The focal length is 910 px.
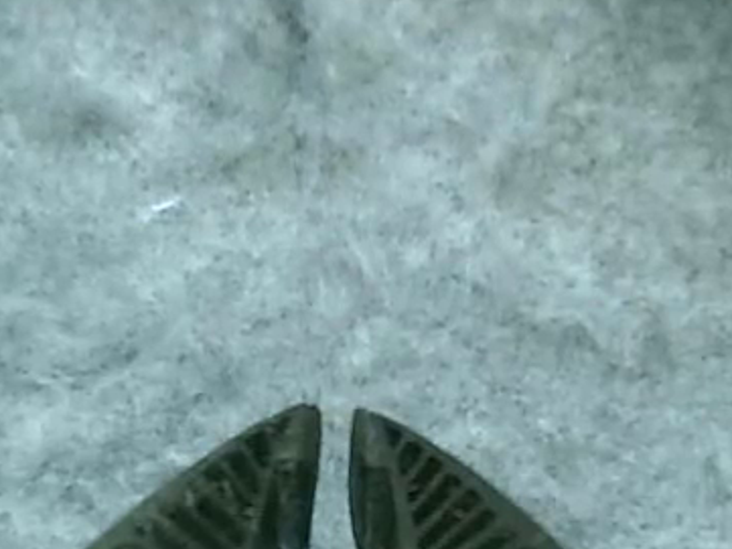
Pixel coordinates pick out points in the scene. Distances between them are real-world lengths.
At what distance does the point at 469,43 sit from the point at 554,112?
0.059ft

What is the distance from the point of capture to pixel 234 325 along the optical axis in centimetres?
14.5

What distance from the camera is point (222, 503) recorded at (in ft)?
0.343

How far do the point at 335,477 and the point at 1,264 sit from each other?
63mm

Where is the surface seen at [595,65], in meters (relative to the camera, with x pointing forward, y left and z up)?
(0.146, -0.037, 0.034)

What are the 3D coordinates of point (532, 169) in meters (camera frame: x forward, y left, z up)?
(0.144, -0.026, 0.017)

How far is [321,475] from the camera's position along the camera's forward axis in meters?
0.141

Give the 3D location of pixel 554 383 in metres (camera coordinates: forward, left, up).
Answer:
(0.139, -0.029, -0.017)

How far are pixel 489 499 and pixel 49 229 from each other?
0.279 ft

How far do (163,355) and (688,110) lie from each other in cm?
9.2

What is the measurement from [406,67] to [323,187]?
2.4 centimetres

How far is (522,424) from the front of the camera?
13.9 cm

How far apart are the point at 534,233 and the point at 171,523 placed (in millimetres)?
72

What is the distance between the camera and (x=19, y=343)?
14.7cm

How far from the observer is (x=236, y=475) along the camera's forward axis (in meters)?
0.110

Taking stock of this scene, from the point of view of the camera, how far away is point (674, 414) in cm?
13.7

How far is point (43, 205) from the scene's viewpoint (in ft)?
0.493

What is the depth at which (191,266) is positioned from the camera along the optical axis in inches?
5.78
